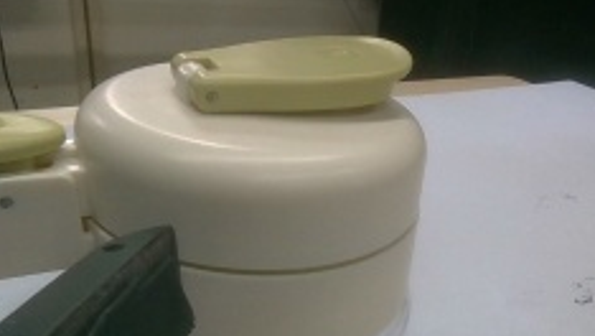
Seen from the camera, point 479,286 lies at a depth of 0.27 meters.
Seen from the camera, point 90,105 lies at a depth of 0.12 meters.
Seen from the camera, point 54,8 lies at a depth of 1.40 meters.
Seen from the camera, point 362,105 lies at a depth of 0.13 meters.
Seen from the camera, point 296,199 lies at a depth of 0.10 meters.
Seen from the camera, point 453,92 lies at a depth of 0.57 meters.
